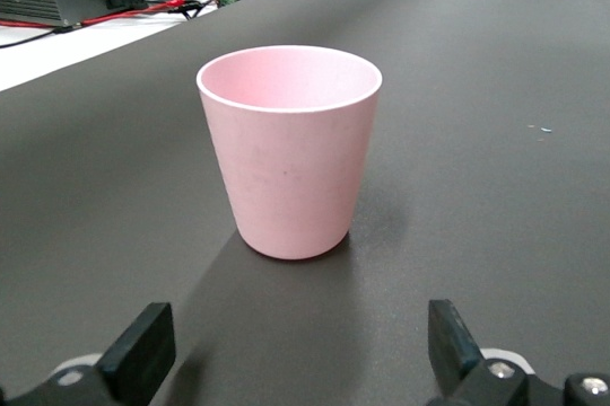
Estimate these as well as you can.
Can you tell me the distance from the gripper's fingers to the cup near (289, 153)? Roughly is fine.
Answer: ~7 centimetres
